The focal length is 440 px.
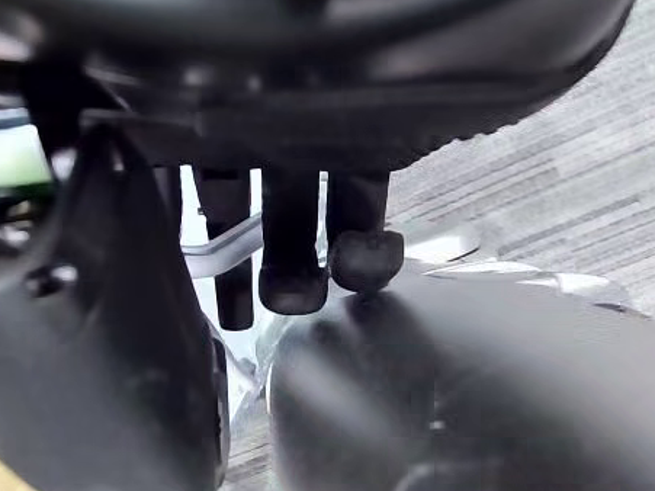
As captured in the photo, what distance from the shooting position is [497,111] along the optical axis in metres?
0.065

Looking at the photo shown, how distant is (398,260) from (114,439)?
0.084m

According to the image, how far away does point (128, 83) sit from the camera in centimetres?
5.2

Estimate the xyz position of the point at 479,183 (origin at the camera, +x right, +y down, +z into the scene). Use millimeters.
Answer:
(225, -91, 661)

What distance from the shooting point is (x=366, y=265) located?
0.123m

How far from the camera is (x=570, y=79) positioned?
2.60 inches

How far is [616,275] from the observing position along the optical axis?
67.2 centimetres

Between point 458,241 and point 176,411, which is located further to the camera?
point 458,241

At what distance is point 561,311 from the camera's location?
99mm

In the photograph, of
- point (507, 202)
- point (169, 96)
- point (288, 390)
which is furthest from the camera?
point (507, 202)

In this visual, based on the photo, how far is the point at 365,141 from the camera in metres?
0.066

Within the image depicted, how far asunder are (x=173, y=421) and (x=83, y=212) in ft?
0.154

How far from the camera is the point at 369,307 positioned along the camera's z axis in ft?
0.392

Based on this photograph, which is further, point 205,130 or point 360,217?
point 360,217

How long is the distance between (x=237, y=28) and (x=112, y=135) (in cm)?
2.3

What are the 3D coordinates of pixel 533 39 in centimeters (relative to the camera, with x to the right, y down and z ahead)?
(2.6, -2.6, 5.6)

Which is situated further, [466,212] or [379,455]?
[466,212]

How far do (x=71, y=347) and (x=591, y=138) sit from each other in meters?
0.729

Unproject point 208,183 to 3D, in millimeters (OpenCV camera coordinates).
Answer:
(-33, -17, 118)

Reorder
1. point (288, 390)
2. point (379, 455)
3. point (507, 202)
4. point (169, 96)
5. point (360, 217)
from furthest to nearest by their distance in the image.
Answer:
point (507, 202), point (360, 217), point (288, 390), point (379, 455), point (169, 96)

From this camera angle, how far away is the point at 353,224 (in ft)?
0.403

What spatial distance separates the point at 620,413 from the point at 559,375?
0.011m

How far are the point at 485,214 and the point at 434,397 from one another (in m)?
0.630
